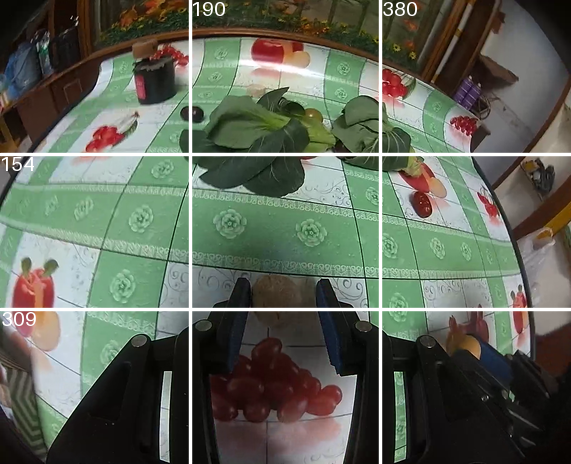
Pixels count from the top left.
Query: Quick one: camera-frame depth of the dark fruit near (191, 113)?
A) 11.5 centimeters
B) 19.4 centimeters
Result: B
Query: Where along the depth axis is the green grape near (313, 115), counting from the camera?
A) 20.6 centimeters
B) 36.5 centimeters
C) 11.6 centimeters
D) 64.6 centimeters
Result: A
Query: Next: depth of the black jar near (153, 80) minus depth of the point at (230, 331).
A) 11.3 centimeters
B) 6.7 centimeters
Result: A
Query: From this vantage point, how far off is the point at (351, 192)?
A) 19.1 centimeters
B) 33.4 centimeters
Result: A
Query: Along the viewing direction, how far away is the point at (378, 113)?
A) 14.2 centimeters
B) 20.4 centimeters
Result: B
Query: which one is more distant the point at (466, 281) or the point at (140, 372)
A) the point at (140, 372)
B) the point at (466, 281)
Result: B
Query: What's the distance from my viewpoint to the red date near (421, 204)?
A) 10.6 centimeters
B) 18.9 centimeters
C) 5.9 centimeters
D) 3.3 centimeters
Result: B
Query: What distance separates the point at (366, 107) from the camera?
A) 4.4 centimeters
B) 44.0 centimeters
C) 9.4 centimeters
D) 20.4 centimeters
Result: D
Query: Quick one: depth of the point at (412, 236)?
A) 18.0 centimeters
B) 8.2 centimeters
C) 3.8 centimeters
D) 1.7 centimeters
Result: A
